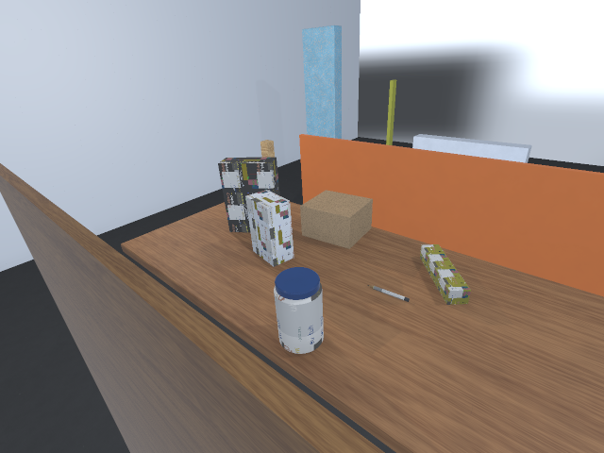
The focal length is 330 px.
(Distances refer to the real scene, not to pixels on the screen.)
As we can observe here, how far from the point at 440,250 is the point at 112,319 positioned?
694 mm

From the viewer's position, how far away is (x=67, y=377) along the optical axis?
1619 millimetres

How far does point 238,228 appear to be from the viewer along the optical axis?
102.3 centimetres

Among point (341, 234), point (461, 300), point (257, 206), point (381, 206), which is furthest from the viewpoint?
point (381, 206)

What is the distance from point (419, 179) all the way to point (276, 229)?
0.64 meters

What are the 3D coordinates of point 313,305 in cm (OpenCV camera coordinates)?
(2.0, 13.1, 55.1)

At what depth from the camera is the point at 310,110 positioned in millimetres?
2818

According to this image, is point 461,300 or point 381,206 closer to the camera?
point 461,300

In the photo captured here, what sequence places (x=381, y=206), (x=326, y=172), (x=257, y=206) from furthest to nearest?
1. (x=326, y=172)
2. (x=381, y=206)
3. (x=257, y=206)

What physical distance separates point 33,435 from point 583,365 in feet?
6.18

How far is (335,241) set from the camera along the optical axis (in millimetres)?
922

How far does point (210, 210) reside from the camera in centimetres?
118.8

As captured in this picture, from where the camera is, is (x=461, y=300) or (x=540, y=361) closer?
(x=540, y=361)

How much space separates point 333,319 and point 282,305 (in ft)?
0.54

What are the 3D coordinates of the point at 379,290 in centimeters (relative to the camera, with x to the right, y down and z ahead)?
(17.2, 14.1, 73.5)

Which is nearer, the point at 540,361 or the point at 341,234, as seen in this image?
the point at 540,361

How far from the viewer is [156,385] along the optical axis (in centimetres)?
38.7

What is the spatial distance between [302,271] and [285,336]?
4.62 inches

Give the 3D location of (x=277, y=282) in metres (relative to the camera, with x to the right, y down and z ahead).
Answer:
(-0.041, 0.095, 0.561)

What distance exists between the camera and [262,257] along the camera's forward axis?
883 mm

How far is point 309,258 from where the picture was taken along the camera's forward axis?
877 mm

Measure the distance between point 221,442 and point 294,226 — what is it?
786mm

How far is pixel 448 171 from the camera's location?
1106mm
